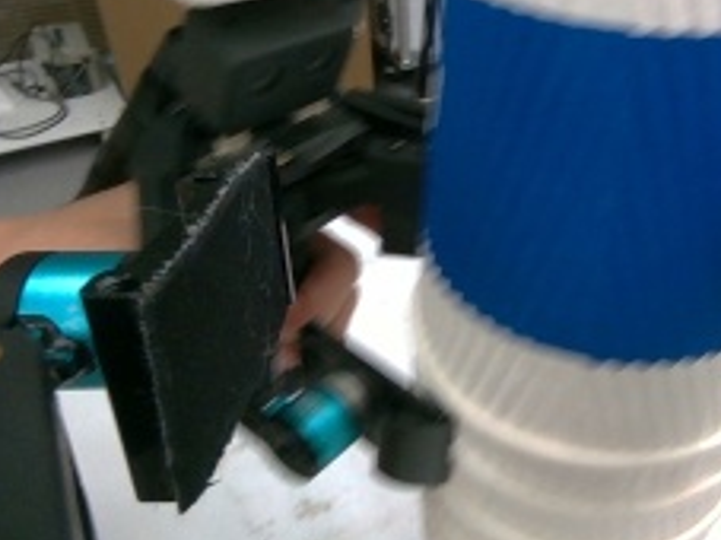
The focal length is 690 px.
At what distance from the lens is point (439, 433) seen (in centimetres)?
13.7

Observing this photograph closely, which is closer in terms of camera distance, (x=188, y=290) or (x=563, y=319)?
(x=188, y=290)

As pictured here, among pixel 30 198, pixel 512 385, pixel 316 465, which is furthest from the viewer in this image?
pixel 30 198

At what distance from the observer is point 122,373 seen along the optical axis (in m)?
0.078

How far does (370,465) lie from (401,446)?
1.089 feet

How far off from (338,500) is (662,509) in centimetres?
33.3

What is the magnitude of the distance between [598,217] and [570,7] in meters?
0.031

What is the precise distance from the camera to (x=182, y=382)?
0.273ft

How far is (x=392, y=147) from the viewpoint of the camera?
203 mm

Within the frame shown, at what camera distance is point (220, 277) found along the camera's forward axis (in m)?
0.093

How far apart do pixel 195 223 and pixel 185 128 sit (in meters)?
0.112

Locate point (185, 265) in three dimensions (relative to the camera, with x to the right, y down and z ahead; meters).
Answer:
(-0.019, -0.001, 0.083)

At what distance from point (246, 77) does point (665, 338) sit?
0.382 feet

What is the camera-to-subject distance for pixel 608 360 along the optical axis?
0.110 metres

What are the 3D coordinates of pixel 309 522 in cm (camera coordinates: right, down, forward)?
(-2.8, 15.1, 43.2)

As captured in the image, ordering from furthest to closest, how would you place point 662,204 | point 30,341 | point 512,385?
point 512,385 > point 662,204 > point 30,341

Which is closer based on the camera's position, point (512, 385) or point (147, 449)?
point (147, 449)

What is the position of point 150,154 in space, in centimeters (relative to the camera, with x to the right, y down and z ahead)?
(-5.4, -3.1, 19.2)

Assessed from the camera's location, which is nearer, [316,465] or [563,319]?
[563,319]

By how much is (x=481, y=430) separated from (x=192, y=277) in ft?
0.229

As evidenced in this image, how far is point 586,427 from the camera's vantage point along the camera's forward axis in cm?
11.8

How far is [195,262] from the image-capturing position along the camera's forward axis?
86 millimetres

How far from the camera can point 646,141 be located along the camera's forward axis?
0.091 meters
